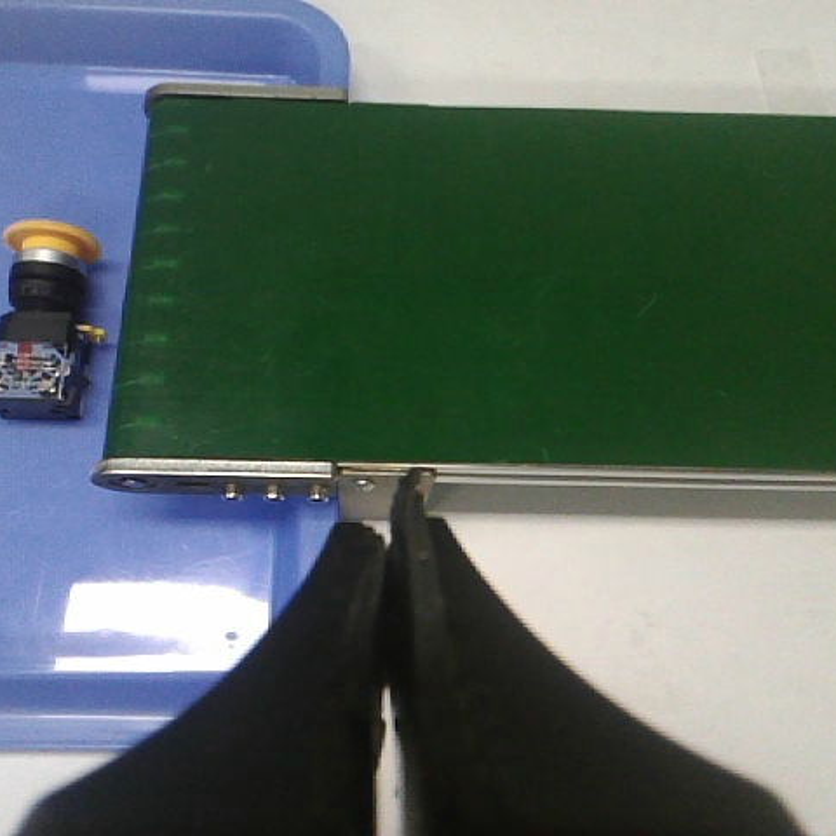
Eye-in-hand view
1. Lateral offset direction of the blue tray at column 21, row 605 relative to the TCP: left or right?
In this image, the blue tray at column 21, row 605 sits on the gripper's left.
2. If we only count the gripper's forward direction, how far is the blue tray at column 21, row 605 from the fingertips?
The gripper's remaining advance to be level with the blue tray at column 21, row 605 is 169 millimeters.
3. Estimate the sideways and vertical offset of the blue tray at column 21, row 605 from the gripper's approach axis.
To center the blue tray at column 21, row 605 on the tool axis, the gripper moves 130 millimeters left and 113 millimeters down.
